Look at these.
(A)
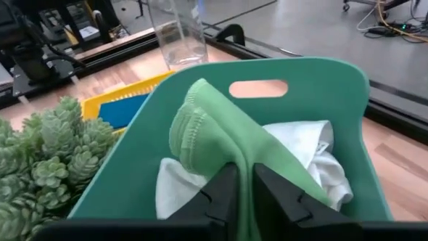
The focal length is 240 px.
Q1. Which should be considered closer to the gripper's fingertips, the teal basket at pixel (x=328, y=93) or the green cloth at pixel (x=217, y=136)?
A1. green cloth

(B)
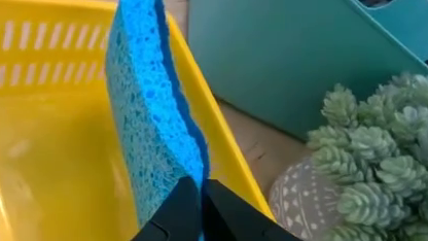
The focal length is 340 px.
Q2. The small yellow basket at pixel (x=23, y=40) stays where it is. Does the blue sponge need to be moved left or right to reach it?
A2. left

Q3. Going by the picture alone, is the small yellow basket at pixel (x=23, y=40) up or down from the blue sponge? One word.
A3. up

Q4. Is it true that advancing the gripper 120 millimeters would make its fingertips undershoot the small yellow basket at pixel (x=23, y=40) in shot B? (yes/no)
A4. no

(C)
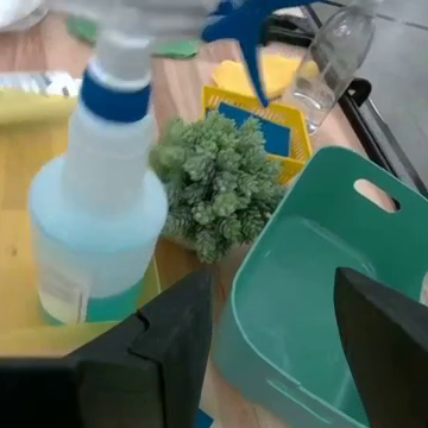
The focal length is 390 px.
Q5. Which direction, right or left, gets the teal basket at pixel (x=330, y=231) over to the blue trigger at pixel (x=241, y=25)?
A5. left

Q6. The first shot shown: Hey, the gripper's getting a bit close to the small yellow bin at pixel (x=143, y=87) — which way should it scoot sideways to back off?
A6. right

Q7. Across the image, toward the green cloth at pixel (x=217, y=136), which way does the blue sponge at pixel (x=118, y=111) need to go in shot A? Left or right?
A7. right

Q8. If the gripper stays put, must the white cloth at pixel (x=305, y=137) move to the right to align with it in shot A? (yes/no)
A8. no

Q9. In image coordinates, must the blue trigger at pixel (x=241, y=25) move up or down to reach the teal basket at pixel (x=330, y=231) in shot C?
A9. down

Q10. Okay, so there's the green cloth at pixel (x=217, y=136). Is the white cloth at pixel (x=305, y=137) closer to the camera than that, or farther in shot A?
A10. farther

